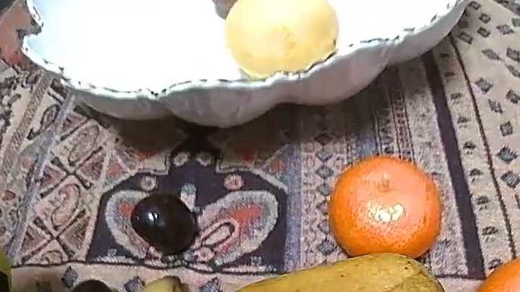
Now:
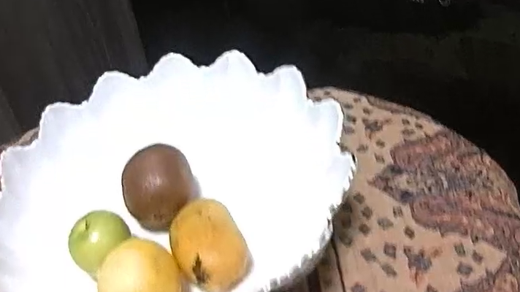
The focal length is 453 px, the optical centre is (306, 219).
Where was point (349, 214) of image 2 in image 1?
[466, 18]
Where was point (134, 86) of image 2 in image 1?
out of view
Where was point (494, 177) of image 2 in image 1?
out of view
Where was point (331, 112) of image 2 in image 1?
out of view
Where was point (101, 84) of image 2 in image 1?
out of view
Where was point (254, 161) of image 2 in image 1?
out of view
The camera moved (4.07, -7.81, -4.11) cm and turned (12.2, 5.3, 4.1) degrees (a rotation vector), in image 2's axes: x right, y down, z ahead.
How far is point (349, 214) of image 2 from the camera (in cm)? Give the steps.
In image 1: (466, 18)
Lens distortion: too large to triangulate
Depth by eye ≈ 34.4 cm
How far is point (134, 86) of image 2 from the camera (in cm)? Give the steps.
In image 1: out of view, so can't triangulate
Depth by eye ≈ 38.6 cm
